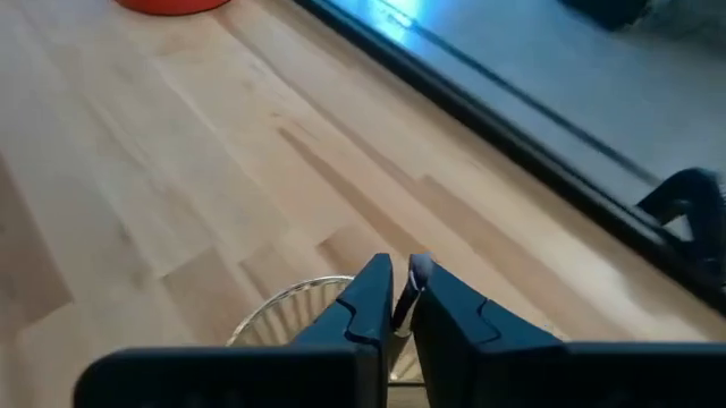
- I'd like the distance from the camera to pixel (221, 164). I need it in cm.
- 29.4 centimetres
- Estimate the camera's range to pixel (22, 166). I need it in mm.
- 275 millimetres
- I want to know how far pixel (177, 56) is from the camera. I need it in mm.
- 366 millimetres
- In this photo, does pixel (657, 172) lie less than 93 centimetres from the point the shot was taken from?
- no
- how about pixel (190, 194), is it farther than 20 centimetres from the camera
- yes
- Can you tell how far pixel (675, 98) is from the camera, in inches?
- 74.8 inches
